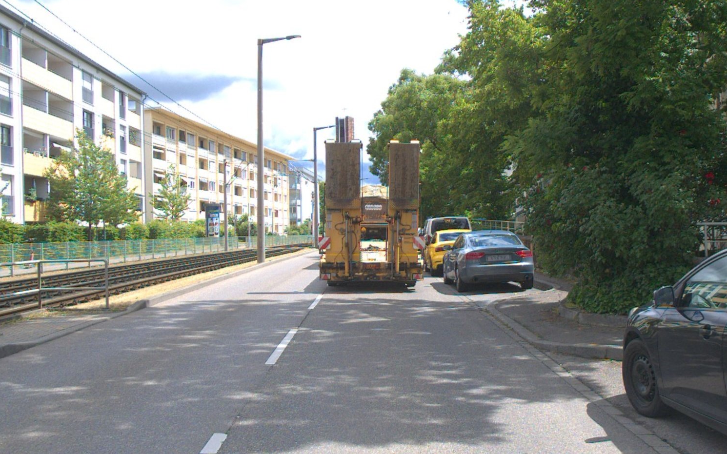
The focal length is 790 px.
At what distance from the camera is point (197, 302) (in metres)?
16.4

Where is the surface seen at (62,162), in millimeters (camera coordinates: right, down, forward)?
(-19133, -3927, 50557)

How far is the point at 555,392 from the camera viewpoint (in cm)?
735

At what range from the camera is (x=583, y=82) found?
12.1 meters

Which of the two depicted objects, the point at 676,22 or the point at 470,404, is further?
the point at 676,22

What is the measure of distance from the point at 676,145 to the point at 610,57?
5.01 feet

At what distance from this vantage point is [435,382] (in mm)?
7839

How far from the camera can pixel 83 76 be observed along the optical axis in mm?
57486

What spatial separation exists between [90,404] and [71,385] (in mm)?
967

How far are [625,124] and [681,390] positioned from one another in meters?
6.45

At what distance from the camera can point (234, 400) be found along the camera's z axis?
7069 millimetres

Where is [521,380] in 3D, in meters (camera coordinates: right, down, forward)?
(1.59, 1.47, 7.91)

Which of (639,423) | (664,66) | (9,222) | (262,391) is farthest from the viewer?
(9,222)

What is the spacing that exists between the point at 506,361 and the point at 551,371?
749 millimetres

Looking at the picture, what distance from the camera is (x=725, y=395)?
17.0 ft

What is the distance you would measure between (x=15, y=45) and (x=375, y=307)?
130 feet

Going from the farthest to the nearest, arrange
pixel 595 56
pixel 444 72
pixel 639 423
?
1. pixel 444 72
2. pixel 595 56
3. pixel 639 423

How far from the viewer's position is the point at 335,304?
15.9 m

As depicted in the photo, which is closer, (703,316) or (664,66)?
(703,316)

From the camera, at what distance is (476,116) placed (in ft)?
109

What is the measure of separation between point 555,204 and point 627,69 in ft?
6.46

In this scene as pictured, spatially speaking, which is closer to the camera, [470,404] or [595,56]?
[470,404]

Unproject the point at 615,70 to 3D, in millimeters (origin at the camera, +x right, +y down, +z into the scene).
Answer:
(3378, -1995, 10501)
